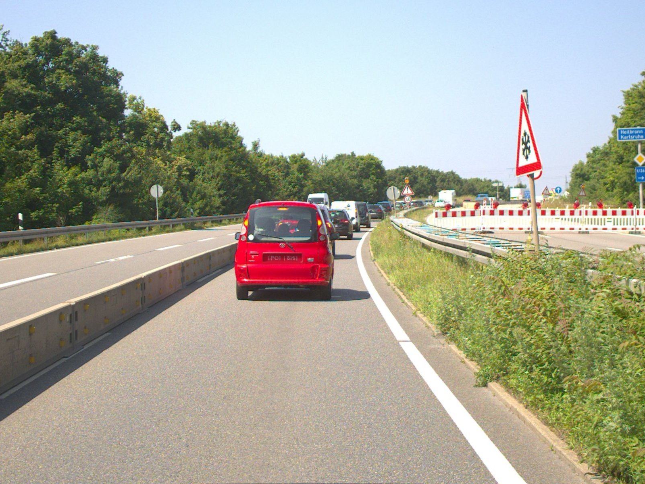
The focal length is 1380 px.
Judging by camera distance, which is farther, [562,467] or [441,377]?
[441,377]

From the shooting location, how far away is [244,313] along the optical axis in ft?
65.6

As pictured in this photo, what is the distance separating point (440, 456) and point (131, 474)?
76.2 inches

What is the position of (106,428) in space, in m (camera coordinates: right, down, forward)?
(-1.47, 1.26, 9.39)

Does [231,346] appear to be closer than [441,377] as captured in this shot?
No

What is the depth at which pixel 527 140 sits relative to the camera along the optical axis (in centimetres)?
1754

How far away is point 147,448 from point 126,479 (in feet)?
3.65

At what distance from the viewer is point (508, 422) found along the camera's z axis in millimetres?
9891

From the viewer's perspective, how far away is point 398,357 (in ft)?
46.4

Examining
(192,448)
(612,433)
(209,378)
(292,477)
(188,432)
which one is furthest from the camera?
(209,378)

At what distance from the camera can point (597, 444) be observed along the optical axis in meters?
7.91

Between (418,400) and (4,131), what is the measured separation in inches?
2023

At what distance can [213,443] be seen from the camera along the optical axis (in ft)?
29.1

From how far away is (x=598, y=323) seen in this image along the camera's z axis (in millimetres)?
9001

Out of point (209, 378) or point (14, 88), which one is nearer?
point (209, 378)

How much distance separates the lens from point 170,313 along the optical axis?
1971 centimetres

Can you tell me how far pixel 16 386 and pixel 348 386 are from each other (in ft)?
9.16

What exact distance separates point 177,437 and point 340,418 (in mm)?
1443

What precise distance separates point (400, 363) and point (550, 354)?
4.04 metres

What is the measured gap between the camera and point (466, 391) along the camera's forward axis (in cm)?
1156

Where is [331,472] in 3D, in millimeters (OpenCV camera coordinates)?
(51, 1324, 8006)

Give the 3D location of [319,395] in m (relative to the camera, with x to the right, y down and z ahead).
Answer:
(-0.02, 1.25, 11.31)

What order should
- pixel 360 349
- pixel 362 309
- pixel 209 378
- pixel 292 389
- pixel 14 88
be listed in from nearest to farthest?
pixel 292 389 < pixel 209 378 < pixel 360 349 < pixel 362 309 < pixel 14 88
